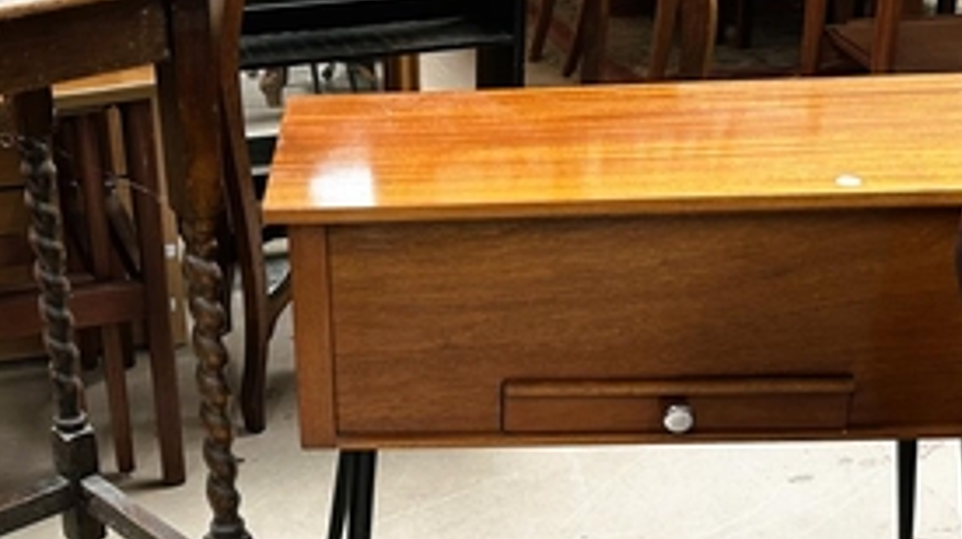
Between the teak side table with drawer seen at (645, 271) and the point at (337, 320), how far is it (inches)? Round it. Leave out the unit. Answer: 11
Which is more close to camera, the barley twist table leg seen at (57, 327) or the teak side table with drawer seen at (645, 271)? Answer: teak side table with drawer
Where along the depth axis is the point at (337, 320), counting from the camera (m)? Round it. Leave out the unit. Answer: 2.17
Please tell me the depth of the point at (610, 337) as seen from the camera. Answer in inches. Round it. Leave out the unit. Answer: 85
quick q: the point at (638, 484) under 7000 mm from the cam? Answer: yes
